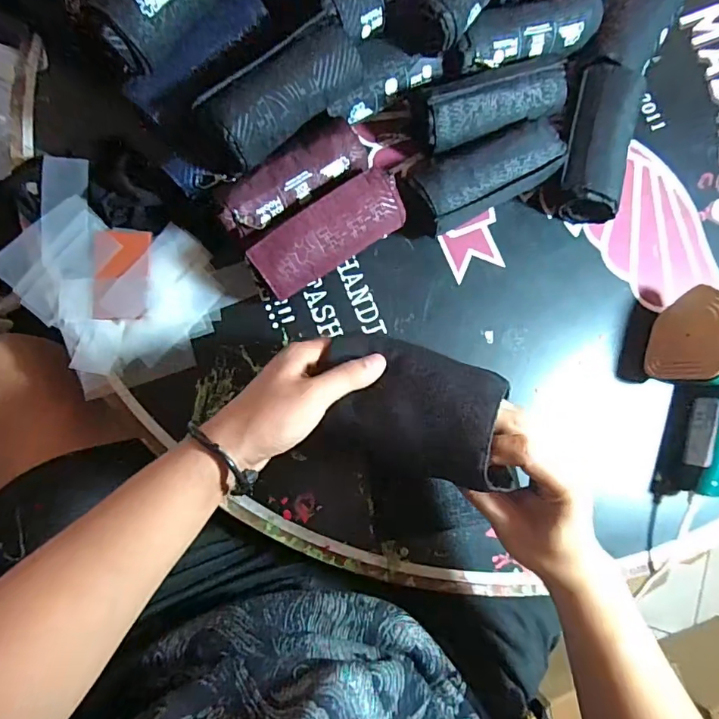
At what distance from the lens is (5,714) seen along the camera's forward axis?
0.255 m

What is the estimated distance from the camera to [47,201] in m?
0.439

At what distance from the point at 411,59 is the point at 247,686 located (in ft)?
1.783

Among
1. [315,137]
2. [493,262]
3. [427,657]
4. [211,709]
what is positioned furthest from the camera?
[493,262]

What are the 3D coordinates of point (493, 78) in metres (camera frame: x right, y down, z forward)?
(0.127, -0.267, 0.447)

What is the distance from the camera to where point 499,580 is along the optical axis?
442 millimetres

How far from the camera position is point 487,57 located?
463mm

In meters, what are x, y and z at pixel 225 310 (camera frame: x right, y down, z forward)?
(-0.132, -0.048, 0.461)

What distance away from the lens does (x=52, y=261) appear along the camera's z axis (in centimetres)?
44.3

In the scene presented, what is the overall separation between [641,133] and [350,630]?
58.3 centimetres

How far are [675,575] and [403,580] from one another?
85.2cm

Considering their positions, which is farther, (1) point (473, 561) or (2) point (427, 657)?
(1) point (473, 561)

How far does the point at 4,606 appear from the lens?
0.875 feet

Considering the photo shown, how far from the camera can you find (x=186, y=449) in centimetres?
30.6

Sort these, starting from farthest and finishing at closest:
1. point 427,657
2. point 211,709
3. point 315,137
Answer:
point 315,137 → point 427,657 → point 211,709

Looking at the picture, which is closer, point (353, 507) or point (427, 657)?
point (427, 657)

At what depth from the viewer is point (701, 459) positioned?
439mm

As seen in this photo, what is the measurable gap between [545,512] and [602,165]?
0.338 m

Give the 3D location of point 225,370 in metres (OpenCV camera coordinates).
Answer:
(-0.128, 0.011, 0.452)

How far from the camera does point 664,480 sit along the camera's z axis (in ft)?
1.512

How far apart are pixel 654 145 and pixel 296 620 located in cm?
59.9

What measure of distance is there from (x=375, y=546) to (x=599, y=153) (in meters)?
0.431

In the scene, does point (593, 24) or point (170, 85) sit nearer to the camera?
point (170, 85)
